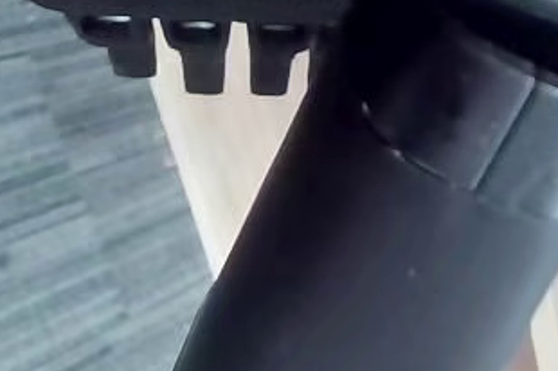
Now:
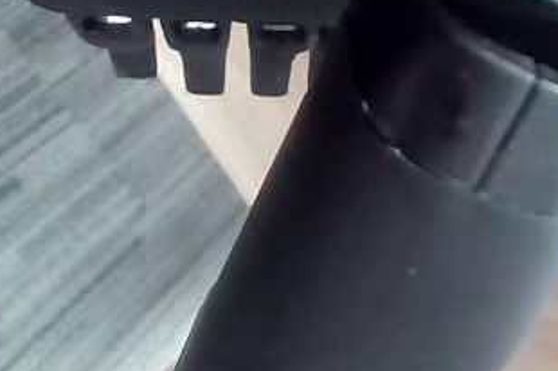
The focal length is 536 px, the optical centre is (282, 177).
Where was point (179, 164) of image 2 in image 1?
[175, 280]
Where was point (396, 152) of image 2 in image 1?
on the gripper
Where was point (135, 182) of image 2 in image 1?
[125, 288]
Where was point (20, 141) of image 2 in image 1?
[25, 219]
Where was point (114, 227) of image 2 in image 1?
[87, 329]
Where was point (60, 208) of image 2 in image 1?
[39, 295]
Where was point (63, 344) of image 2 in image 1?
out of view
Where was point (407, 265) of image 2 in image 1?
on the gripper
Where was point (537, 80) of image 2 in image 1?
on the gripper
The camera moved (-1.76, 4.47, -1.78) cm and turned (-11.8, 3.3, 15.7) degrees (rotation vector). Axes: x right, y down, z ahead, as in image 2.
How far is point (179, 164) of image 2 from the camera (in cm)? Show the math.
Same point in image 1: (175, 280)
Lens distortion: small
Corrected for the turn = (175, 280) rotated by (11.8, -3.3, -15.7) degrees = (162, 199)
Shift in y = 199 - 164 = 35 px
Pixels from centre = 199 - 177 = 22 px
Depth = (focal length × move down - pixels from centre × move ahead) / shift = (536 × 4.47 - 22 × (-1.78)) / 35 = (2395.92 - (-39.16)) / 35 = 2435.08 / 35 = 69.6 cm
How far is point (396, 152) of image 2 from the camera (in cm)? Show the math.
Same point in image 1: it moves with the camera, so can't triangulate
Estimated depth ≈ 5.1 cm
